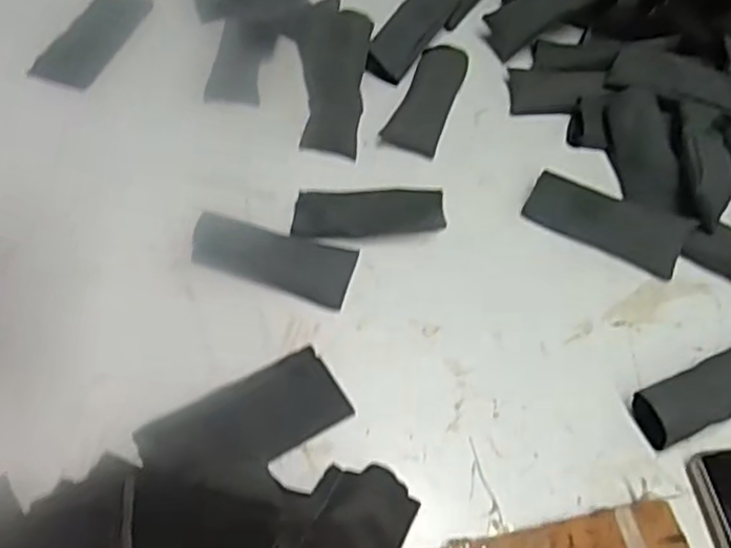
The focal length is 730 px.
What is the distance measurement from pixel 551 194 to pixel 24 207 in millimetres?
369

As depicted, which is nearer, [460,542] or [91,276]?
[460,542]

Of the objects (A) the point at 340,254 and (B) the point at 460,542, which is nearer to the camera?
(B) the point at 460,542

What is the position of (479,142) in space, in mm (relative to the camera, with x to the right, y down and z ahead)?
(85, -99, 548)

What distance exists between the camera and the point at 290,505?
14.43 inches

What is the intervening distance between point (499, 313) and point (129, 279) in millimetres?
240

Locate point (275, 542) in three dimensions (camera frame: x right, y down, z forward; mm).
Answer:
(-43, 129, 350)

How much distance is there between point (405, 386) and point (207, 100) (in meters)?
0.285

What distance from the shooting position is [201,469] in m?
0.387

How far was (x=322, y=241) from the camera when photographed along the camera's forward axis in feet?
1.600

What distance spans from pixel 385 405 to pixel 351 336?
0.168 ft

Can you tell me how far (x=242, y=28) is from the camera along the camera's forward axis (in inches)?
24.07

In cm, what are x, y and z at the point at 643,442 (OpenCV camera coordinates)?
(15.8, 9.6, 41.7)

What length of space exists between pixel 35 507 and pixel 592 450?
30.6 cm

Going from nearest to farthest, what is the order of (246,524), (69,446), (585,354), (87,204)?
1. (246,524)
2. (69,446)
3. (585,354)
4. (87,204)

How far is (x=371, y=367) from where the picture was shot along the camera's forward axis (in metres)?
0.439

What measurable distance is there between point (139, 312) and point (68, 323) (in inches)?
1.70

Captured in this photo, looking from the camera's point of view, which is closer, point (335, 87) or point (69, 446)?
point (69, 446)

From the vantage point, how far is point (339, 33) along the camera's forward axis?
538mm

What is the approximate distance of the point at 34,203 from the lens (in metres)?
0.511

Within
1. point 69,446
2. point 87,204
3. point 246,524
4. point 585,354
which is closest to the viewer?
point 246,524

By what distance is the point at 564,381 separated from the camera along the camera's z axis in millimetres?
440

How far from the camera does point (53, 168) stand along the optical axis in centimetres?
53.2
